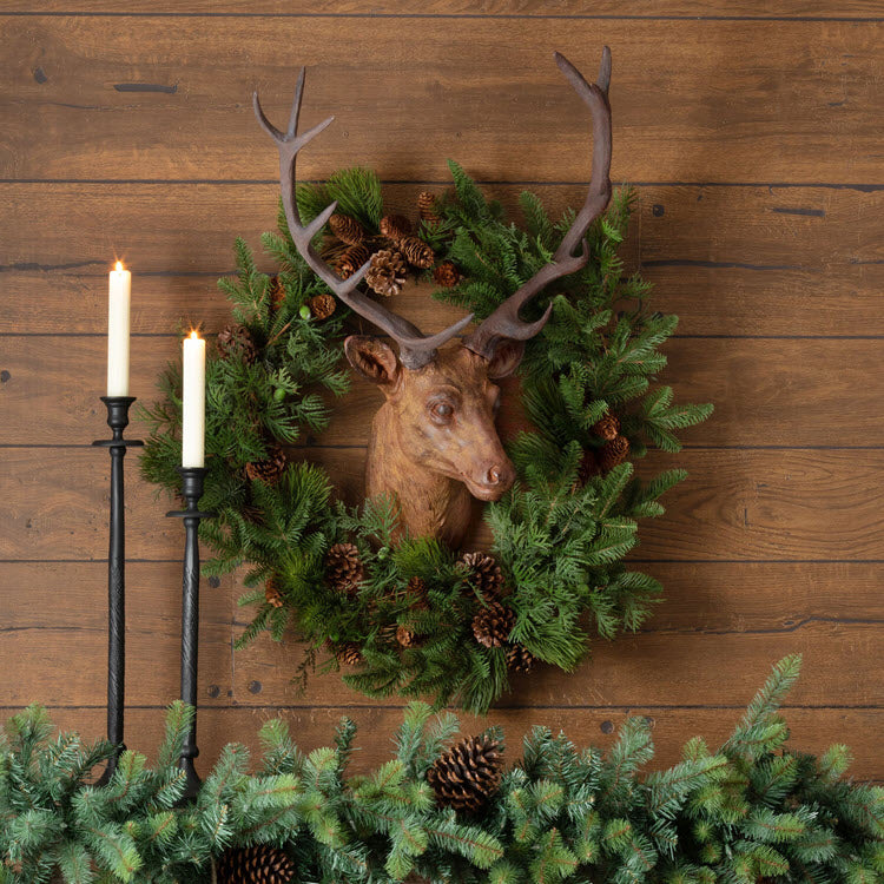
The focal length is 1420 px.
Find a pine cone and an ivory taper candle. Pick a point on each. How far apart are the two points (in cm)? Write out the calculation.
Pine cone: at (467, 773), depth ≈ 142.8 cm
Ivory taper candle: at (193, 402), depth ≈ 157.3 cm
Difference across the image ≈ 48.3 cm
Depth difference = 157.3 − 142.8 = 14.5 cm
Straight-line distance = √(difference across the image² + depth difference²) = √(48.3² + 14.5²) = 50.4 cm
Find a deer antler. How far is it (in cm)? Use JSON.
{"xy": [576, 230], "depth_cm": 165.0}
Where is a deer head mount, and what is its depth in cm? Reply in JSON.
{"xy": [452, 378], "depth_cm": 163.6}
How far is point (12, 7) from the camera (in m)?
1.748
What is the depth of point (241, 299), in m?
1.686
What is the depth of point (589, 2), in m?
1.770
